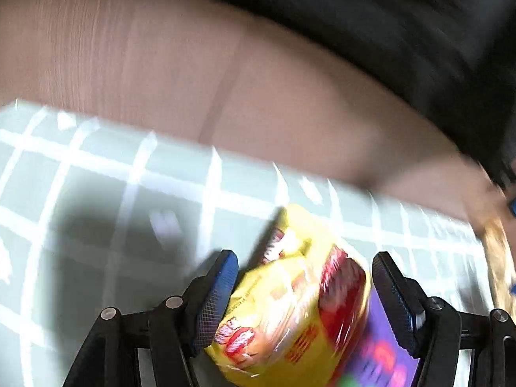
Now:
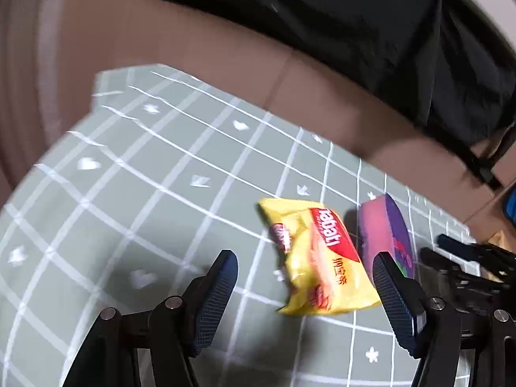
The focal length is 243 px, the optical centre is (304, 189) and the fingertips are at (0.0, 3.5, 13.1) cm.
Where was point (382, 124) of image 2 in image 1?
[410, 145]
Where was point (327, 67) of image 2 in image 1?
[324, 50]
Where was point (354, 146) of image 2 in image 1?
[361, 178]
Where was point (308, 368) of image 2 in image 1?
out of view
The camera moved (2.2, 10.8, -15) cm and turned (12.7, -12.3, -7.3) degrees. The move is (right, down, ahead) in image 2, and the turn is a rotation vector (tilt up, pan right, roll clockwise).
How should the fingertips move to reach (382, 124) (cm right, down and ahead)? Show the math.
Match in image 1: (410, 145)
Lens distortion: small
Corrected for the turn = (410, 145) rotated by (-12.7, 12.3, 7.3) degrees = (480, 216)
Shift in x = 480 - 382 = 98 px
Pixels from centre = 480 - 304 = 176 px
Depth = (focal length * move right - pixels from centre * move ahead) / shift = (243 * 2.2 - 176 * (-15)) / 98 = (534.6 - (-2640)) / 98 = 3174.6 / 98 = 32.4 cm
Right of the camera: about 11.1 cm
Down from the camera: about -9.2 cm
Offset = (right, down, depth) - fingertips = (11.1, -9.2, 32.4) - (0.0, 3.5, 13.1) = (11.1, -12.7, 19.3) cm
Between the fingers? no
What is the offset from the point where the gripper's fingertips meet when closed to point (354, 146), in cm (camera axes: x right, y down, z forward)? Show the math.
Match in image 1: (361, 178)
Lens distortion: small
Corrected for the turn = (361, 178) rotated by (-12.7, 12.3, 7.3) degrees = (419, 245)
Shift in y = 245 - 146 = 99 px
Pixels from centre = 245 - 189 = 56 px
Depth = (focal length * move down - pixels from centre * move ahead) / shift = (243 * 10.8 - 56 * (-15)) / 99 = (2624.4 - (-840)) / 99 = 3464.4 / 99 = 35.0 cm
Right of the camera: about 7.4 cm
Down from the camera: about -6.3 cm
Offset = (right, down, depth) - fingertips = (7.4, -6.3, 35.0) - (0.0, 3.5, 13.1) = (7.4, -9.8, 21.9) cm
Between the fingers? no
